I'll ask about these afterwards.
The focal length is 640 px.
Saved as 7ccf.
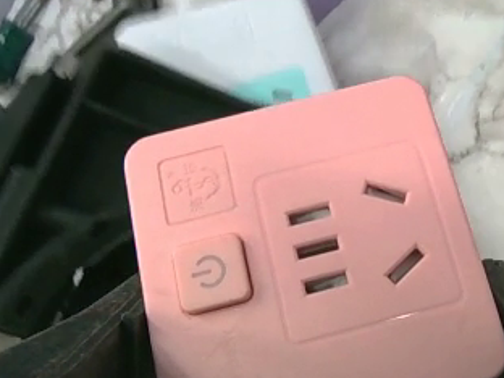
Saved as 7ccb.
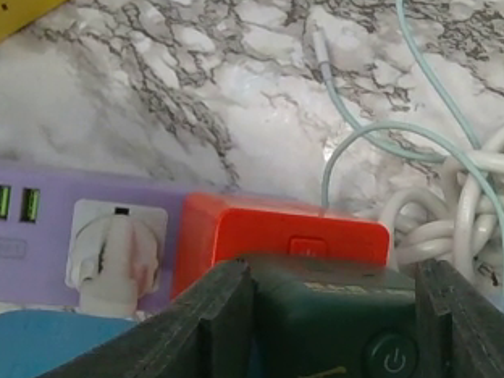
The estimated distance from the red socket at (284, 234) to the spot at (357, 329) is 61 millimetres.
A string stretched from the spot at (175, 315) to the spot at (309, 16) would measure 229 millimetres.
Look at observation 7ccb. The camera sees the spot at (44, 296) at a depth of 248 millimetres.
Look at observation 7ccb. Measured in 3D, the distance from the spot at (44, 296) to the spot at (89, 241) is 31 millimetres.
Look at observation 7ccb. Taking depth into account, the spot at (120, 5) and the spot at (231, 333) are 268 millimetres apart.
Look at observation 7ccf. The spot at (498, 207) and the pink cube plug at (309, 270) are 156 millimetres apart.
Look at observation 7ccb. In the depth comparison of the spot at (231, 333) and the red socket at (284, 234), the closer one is the spot at (231, 333).
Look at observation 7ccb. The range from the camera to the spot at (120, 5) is 351 millimetres.
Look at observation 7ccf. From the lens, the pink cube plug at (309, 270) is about 110 millimetres away.
